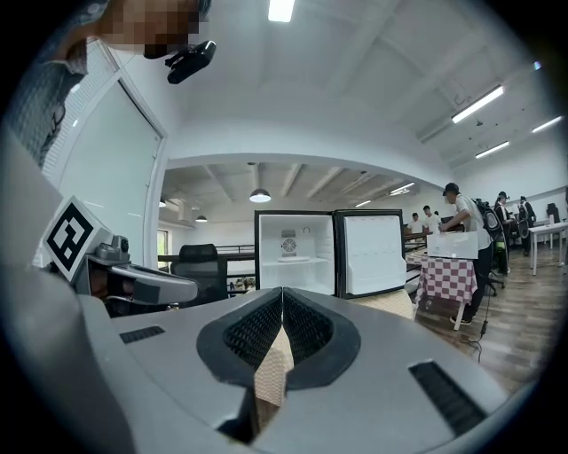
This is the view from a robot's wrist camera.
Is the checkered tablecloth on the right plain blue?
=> No, it isn't.
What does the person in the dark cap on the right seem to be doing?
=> Working at a table
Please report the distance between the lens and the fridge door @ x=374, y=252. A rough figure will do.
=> Roughly 609 mm.
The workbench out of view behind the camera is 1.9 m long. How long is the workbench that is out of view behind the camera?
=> 1.9 m
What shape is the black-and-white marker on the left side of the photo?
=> It is a square, tilted so it looks like a diamond.
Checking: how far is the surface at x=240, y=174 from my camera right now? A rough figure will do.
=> Roughly 3689 mm.
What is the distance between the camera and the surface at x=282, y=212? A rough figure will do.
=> Roughly 647 mm.
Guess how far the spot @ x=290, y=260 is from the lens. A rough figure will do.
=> Roughly 670 mm.
